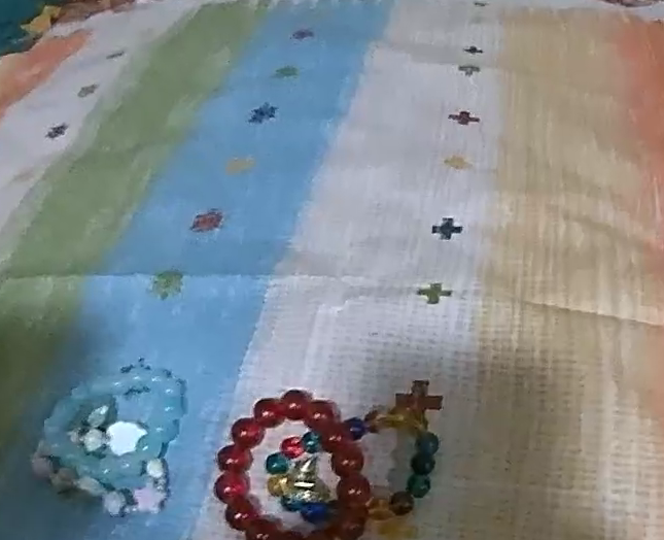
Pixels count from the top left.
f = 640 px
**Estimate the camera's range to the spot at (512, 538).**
21.4 cm

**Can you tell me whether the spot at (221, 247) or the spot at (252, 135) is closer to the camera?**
The spot at (221, 247)

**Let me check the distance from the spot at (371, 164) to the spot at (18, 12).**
62.8 cm

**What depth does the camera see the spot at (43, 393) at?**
30.1 cm

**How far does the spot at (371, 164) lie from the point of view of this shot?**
38.8 cm

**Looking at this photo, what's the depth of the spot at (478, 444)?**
24.4 cm

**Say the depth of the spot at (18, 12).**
72.6 cm

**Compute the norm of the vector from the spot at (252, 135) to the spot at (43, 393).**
22.3 cm

